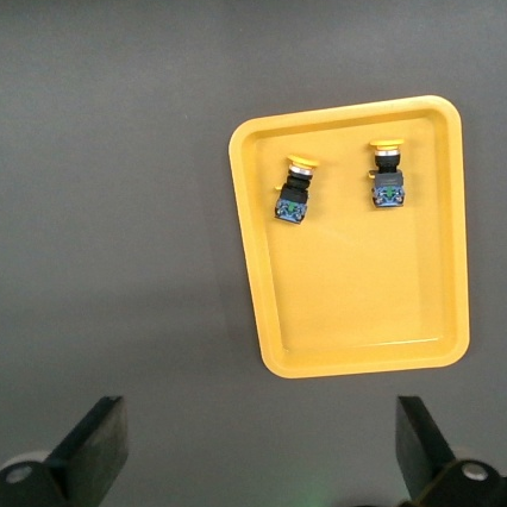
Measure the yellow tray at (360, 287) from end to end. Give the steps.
Actual size ≈ 33.2 cm
Edges: (342, 107), (365, 371)
Size in the image = sqrt((365 - 342)^2 + (371 - 107)^2) = 265 px
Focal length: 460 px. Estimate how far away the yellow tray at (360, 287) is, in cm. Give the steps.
Distance = focal length * actual size / size in the image = 460 * 33.2 / 265 = 57.6 cm
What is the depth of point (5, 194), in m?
0.609
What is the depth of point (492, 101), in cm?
52.6
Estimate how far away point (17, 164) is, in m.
0.597
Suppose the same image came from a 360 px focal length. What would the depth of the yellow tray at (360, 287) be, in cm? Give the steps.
Distance = focal length * actual size / size in the image = 360 * 33.2 / 265 = 45.1 cm
